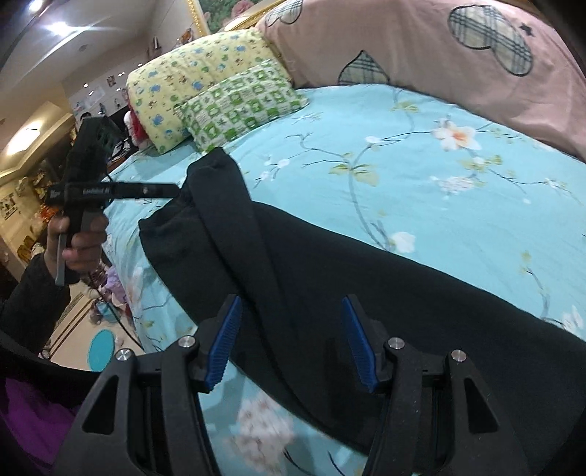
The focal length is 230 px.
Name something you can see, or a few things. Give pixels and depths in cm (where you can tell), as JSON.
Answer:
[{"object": "light blue floral bed sheet", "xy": [440, 183], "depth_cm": 25.1}, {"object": "pink quilt", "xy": [440, 55]}, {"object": "yellow pillow", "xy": [190, 81], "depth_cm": 51.7}, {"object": "teal round mat", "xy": [101, 350]}, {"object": "green patterned pillow", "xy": [238, 106], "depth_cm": 53.3}]

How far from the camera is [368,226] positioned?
24.2 centimetres

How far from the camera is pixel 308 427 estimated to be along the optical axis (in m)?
0.11

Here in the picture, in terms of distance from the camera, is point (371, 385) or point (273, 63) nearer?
point (371, 385)

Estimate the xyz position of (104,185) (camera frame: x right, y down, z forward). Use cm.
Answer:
(-17.9, -5.4, 15.7)

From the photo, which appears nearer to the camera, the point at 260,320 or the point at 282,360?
the point at 282,360

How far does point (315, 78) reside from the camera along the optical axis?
1.870ft

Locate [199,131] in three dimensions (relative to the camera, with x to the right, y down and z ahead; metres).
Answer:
(-0.251, -0.302, 0.529)

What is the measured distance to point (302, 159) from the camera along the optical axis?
1.228 feet

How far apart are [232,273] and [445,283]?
193mm

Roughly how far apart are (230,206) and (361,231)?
0.16 metres

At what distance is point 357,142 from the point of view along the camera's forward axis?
0.37 m

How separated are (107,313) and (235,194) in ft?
5.40

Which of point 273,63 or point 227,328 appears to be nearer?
point 227,328

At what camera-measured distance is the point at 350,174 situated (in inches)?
12.17

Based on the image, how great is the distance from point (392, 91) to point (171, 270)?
0.59 meters

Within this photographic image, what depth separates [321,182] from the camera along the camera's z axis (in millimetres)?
315

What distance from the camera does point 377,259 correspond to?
0.17 metres
